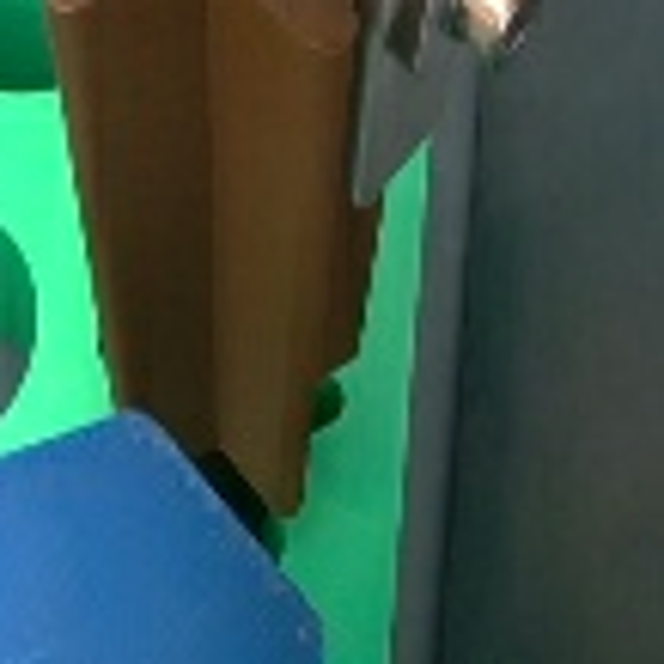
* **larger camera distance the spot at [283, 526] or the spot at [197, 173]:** the spot at [283, 526]
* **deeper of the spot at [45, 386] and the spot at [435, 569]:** the spot at [435, 569]
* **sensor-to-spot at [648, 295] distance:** 24.2 cm
